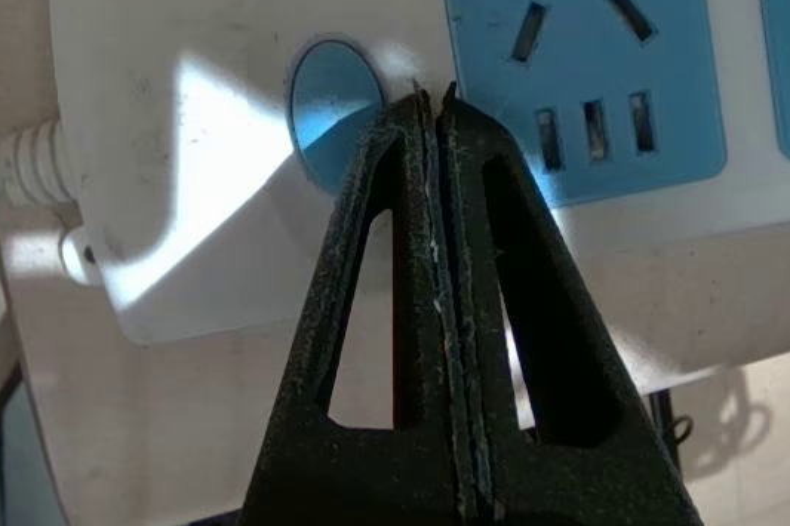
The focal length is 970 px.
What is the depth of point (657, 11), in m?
0.123
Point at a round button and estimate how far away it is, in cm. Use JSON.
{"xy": [328, 89], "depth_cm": 12.3}
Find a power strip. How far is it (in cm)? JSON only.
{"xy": [226, 28], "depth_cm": 12.1}
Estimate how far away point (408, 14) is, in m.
0.123
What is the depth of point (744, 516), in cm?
115.6
